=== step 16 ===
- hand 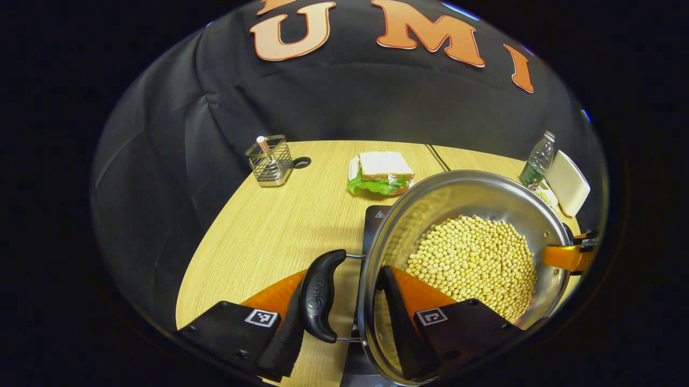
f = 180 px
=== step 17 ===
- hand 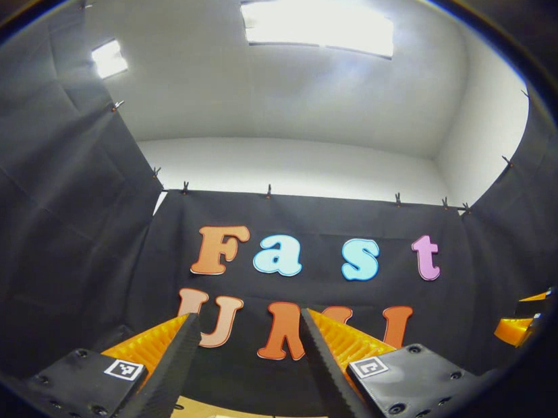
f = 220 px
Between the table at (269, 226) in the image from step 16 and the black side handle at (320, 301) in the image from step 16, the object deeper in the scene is the table.
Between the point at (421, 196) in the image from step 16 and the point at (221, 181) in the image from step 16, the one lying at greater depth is the point at (221, 181) in the image from step 16.
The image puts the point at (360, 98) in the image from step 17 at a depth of 69.0 inches.
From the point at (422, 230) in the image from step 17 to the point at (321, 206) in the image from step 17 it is 26.1 inches.
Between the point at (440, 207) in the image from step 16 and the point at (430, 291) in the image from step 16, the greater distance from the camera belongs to the point at (440, 207) in the image from step 16.
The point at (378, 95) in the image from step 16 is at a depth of 17.2 inches.
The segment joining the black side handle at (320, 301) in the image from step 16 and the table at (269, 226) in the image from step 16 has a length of 12.4 inches.
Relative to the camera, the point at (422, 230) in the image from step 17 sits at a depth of 42.0 inches.
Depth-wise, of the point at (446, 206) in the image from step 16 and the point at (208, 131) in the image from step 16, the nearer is the point at (446, 206) in the image from step 16.
